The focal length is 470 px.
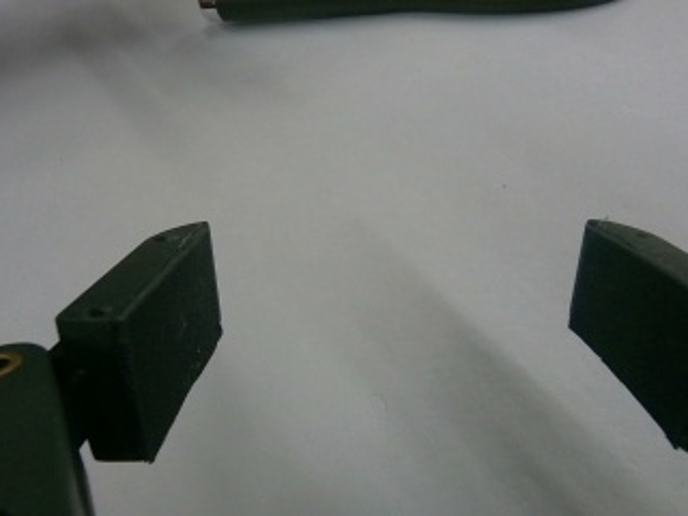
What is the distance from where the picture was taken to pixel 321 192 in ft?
0.61

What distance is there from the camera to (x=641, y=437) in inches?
4.71

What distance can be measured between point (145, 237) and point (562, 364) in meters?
0.16

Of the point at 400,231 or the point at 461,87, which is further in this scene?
the point at 461,87

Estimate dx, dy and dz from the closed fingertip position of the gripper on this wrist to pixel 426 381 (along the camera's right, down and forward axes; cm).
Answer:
(1.2, 3.1, 2.8)

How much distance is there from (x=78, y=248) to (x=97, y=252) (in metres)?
0.01

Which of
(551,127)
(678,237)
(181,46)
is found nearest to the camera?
(678,237)

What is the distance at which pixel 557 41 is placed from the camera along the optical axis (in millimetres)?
200

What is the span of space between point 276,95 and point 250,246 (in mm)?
83

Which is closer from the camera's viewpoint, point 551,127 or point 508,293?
point 508,293

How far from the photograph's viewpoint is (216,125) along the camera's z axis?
21.9 centimetres

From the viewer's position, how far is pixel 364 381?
14.4cm

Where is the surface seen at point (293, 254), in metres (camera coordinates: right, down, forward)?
(-0.018, -0.001, 0.174)

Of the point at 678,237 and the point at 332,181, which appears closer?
the point at 678,237

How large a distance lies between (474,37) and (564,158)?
3.19 inches

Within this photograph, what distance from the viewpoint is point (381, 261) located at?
0.539ft

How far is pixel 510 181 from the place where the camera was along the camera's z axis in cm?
16.9

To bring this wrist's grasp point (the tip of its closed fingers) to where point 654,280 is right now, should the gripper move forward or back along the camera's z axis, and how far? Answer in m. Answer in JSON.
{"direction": "back", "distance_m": 0.038}

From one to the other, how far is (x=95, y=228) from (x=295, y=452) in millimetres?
132

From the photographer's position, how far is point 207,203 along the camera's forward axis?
0.20 meters

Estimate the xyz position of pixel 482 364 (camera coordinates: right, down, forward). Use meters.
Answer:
(0.042, 0.032, 0.139)

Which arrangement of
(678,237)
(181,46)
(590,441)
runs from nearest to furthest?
(590,441) < (678,237) < (181,46)

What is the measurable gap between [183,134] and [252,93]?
3.8 centimetres

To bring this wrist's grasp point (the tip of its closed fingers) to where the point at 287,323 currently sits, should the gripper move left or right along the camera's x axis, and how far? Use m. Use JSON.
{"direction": "left", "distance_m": 0.033}

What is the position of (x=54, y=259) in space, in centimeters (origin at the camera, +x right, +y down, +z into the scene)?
(-12.0, 0.0, 19.9)

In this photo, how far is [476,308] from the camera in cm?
14.8

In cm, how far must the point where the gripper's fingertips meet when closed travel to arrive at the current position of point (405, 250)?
5.4
